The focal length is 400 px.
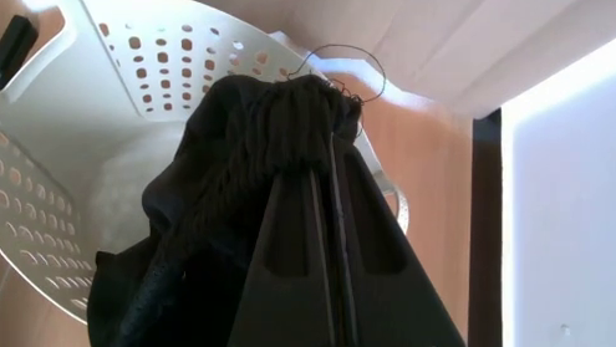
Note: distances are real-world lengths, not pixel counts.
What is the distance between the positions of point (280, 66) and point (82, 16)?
24.6 centimetres

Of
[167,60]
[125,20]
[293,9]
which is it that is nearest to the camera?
[125,20]

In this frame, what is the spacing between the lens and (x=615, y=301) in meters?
0.561

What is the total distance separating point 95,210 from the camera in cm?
59.9

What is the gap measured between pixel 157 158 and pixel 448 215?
587 millimetres

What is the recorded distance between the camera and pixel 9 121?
394 millimetres

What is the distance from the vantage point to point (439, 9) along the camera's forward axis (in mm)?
683

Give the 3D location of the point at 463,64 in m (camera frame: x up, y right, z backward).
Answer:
(0.215, 0.302, -0.802)

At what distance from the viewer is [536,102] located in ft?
2.648

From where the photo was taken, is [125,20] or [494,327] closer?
[125,20]

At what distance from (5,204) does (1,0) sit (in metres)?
0.580

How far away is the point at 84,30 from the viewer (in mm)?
440

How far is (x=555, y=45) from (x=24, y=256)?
82.8 cm

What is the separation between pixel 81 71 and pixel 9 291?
0.368 meters

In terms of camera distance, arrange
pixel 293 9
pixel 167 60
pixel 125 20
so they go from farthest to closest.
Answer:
1. pixel 293 9
2. pixel 167 60
3. pixel 125 20

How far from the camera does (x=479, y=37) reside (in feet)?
2.392

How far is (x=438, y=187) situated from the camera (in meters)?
0.880

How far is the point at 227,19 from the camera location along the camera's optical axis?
0.514 metres

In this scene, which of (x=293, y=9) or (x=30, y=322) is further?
(x=293, y=9)

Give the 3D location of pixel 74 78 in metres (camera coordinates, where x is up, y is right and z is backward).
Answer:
(0.114, -0.283, -0.470)

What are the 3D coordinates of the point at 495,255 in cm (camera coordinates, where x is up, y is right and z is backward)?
(-15.3, 35.0, -78.0)

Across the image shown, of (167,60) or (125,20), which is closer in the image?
(125,20)

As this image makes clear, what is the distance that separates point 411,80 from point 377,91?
79 millimetres
